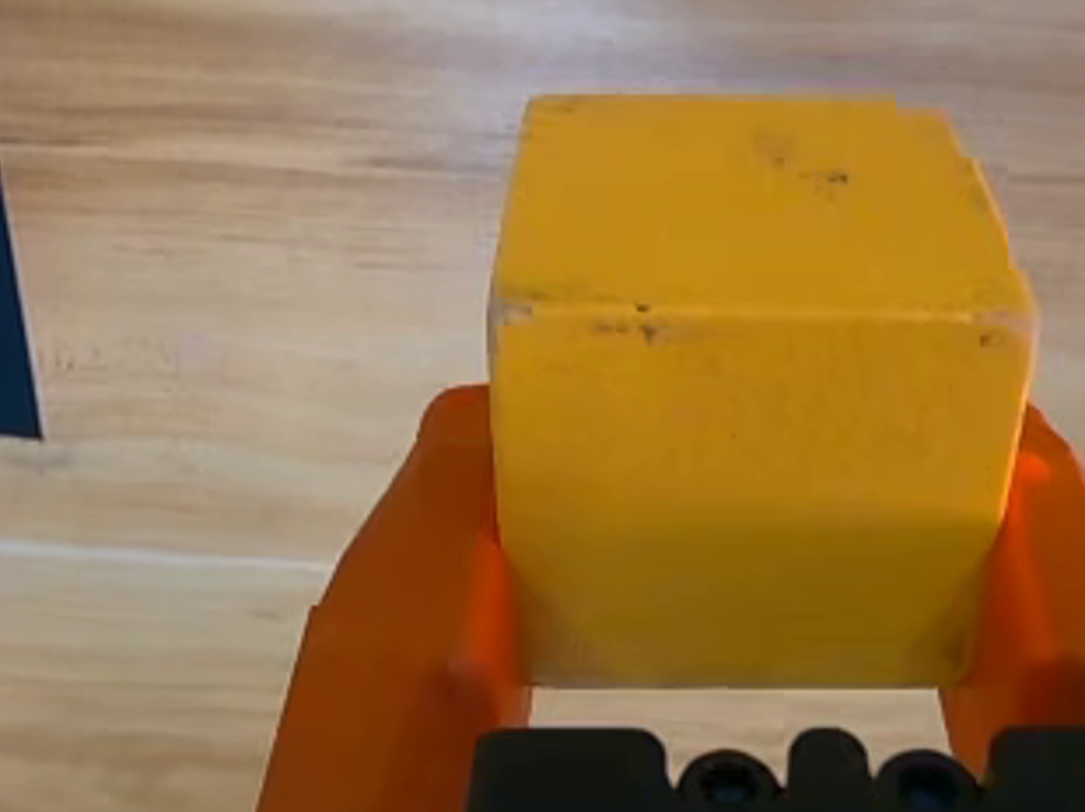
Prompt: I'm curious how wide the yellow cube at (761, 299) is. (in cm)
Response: For the yellow cube at (761, 299), the width is 4.3 centimeters.

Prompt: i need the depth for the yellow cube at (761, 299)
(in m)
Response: The distance between the lens and the yellow cube at (761, 299) is 0.107 meters.

